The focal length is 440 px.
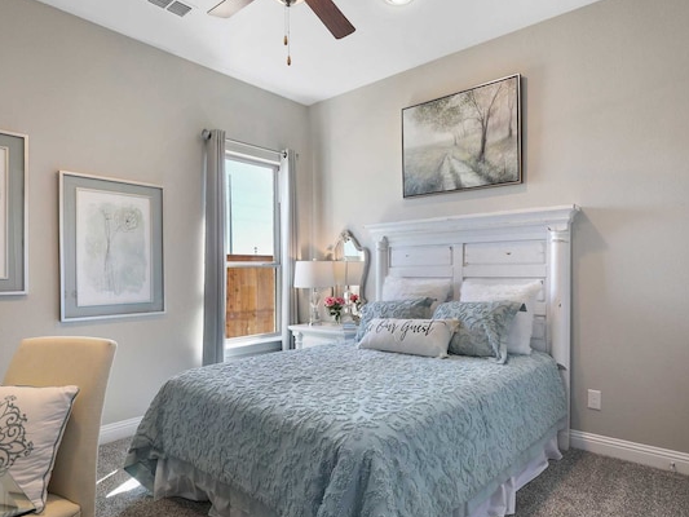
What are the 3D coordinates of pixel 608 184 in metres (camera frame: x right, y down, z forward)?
(1.71, -0.48, 2.78)

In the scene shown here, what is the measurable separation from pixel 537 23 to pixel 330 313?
290cm

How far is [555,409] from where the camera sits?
2.62 metres

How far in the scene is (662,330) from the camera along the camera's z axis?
2.57 meters

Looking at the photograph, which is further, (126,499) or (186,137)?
(186,137)

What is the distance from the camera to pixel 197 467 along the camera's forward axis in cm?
209

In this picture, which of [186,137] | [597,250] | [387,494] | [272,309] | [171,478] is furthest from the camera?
[272,309]

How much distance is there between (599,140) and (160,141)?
320 cm

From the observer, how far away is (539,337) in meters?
2.94

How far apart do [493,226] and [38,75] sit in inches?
127

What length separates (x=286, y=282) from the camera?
4.35 m

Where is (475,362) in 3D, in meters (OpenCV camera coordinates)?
(0.75, 0.60, 2.48)

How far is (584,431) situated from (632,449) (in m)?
0.28

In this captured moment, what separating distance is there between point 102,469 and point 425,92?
3.60 m

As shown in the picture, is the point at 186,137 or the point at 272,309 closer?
the point at 186,137

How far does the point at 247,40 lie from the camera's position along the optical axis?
341 centimetres

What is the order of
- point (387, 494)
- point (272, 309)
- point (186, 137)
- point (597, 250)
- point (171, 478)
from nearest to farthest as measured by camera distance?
point (387, 494) → point (171, 478) → point (597, 250) → point (186, 137) → point (272, 309)

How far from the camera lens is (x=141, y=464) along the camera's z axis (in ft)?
7.85

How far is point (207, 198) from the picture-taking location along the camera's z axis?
148 inches

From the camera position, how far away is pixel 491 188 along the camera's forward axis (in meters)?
3.34

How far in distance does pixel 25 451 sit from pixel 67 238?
1.85 metres

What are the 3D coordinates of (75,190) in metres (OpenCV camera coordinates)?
(-1.82, -0.46, 3.08)

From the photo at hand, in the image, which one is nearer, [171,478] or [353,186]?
[171,478]
